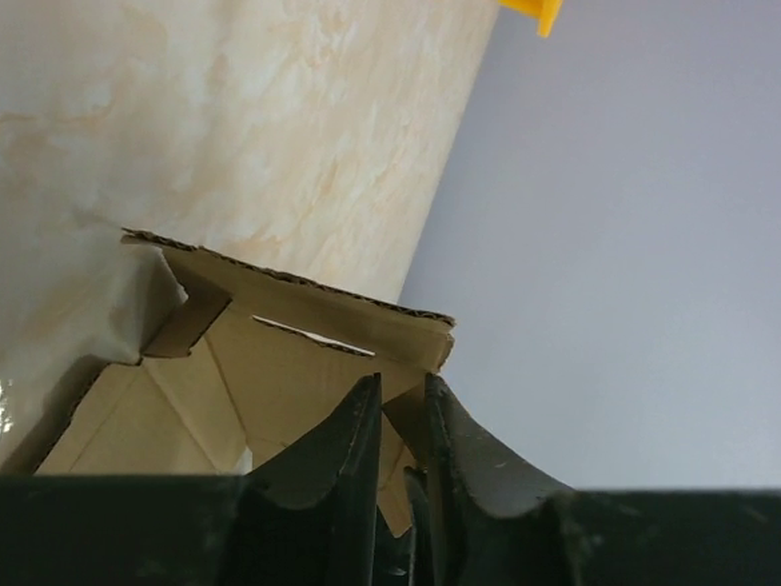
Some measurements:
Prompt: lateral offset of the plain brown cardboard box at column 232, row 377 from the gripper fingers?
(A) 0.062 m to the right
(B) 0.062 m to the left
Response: (B) 0.062 m to the left

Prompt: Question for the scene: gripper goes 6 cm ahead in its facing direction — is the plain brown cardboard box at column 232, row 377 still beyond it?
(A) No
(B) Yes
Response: (A) No

